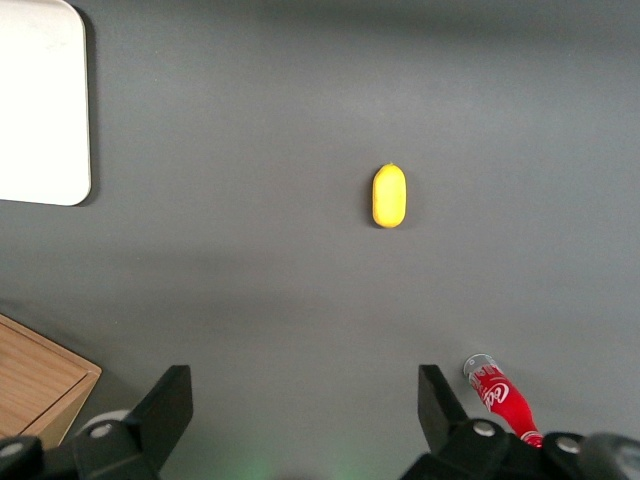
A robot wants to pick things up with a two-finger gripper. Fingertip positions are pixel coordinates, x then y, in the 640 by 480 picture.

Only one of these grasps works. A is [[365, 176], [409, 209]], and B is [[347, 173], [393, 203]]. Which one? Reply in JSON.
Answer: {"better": "A", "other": "finger_hits_object"}

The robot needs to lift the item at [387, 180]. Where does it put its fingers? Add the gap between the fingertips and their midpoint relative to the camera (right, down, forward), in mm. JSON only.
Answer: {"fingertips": [[364, 194], [409, 194]], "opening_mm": 63, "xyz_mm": [87, -64, 543]}

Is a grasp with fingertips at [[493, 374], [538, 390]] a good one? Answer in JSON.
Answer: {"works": false, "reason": "misses"}

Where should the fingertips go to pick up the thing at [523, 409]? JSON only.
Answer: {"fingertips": [[498, 428], [544, 406]]}

